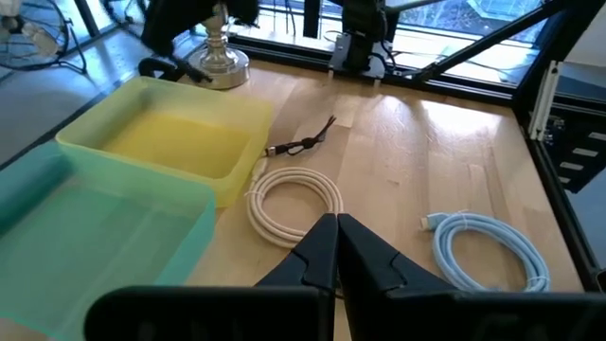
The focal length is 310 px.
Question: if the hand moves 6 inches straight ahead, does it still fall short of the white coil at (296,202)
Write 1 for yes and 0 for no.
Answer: 1

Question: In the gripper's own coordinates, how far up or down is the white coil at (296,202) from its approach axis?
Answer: It's 5.3 inches down.

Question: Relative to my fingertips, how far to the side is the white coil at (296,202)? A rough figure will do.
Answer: Left: 1 inch.

